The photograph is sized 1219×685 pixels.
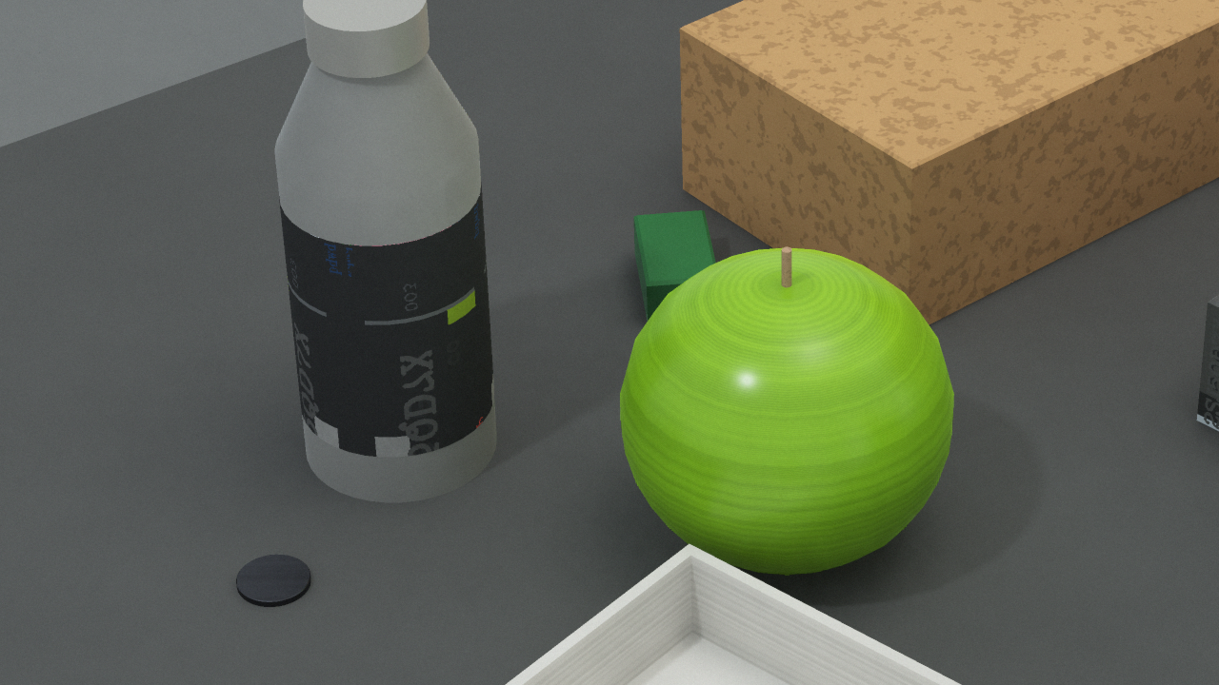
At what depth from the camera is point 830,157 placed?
91.6 cm

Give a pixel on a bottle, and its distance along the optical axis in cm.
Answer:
(386,259), 82.3 cm

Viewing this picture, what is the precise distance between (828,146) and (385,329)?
0.150m

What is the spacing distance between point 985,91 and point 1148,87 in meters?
0.052

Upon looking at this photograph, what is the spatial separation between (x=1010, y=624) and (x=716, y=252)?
17.9cm

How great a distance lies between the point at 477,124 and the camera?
1.018 m

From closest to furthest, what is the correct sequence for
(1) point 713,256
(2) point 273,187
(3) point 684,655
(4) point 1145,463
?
(3) point 684,655
(4) point 1145,463
(1) point 713,256
(2) point 273,187

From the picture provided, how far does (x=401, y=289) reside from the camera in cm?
82.9

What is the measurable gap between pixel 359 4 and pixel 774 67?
16.3cm

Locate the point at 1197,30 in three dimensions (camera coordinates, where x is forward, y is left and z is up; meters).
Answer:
(0.941, -0.166, 0.088)

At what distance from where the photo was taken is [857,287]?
81.1cm

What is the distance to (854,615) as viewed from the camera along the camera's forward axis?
0.826 m

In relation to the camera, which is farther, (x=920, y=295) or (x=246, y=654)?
(x=920, y=295)

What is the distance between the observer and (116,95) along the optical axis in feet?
8.625

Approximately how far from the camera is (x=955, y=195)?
905 mm

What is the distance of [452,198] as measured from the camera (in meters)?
0.823

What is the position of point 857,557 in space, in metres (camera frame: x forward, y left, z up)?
(0.820, -0.061, -0.053)

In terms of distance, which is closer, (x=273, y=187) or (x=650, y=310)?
(x=650, y=310)
